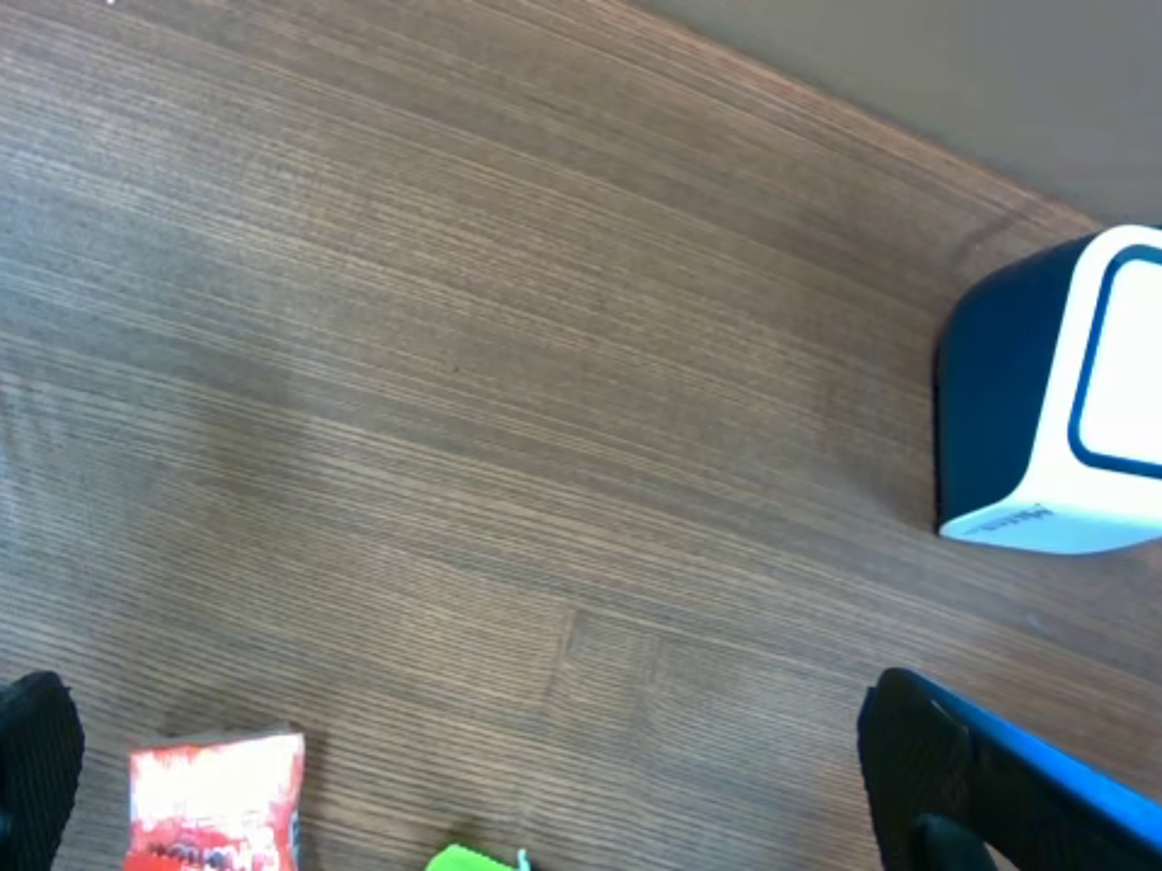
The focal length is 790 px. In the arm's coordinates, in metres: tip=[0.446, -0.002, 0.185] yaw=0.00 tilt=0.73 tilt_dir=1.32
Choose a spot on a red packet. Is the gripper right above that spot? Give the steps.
Red packet: pixel (216, 787)
Spot straight below the gripper: (349, 662)
Offset right in the image ≈ -0.040 m
Offset up in the image ≈ -0.036 m
Image right, in the arm's axes = (cos(yaw), sin(yaw)) = (cos(0.00), sin(0.00)) = (1.000, 0.000)
Image up, in the arm's axes = (-sin(yaw), cos(yaw)) = (0.000, 1.000)
Move = offset right · image right + offset up · image up = -0.040 · (1.000, 0.000) + (-0.036) · (0.000, 1.000) = (-0.040, -0.036) m
Goal = tip + move = (0.446, -0.002) + (-0.040, -0.036) = (0.406, -0.038) m
Length of the move = √((-0.040)² + (-0.036)²) = 0.054 m
Lined up (within 0.02 m)? 0.054 ≥ 0.02, so no
